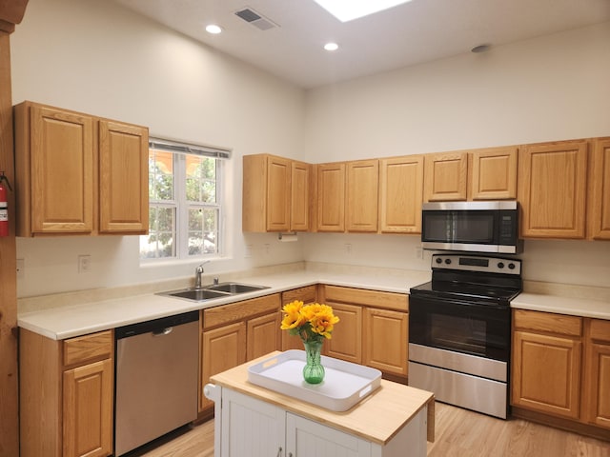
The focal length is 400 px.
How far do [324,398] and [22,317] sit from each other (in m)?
1.94

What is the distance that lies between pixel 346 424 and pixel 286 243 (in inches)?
128

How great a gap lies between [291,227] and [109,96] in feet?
6.75

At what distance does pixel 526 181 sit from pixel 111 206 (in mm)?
3081

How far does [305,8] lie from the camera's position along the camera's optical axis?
9.80 feet

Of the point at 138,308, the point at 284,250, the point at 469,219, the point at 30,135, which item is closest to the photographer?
the point at 30,135

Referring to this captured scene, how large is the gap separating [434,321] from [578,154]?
167 centimetres

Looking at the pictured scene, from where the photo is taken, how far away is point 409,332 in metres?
3.49

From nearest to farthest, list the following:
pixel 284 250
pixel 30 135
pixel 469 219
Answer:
pixel 30 135
pixel 469 219
pixel 284 250

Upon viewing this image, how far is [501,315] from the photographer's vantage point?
3.03m

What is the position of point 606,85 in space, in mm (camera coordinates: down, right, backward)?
(-1138, 2393, -3188)

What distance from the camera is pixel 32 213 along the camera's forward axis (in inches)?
88.2

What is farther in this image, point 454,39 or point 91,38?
point 454,39

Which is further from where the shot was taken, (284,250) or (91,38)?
(284,250)

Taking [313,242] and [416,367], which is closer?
[416,367]

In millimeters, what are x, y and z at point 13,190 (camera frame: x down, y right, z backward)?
(-219, -1690, -2332)

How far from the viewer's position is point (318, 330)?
5.61 feet

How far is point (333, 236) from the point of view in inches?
186

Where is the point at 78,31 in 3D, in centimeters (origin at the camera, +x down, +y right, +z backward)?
(-134, -154, -273)

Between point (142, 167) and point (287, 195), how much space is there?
66.5 inches

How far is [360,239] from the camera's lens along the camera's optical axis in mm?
4500

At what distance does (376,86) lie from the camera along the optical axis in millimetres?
4355

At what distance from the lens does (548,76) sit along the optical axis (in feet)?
11.2
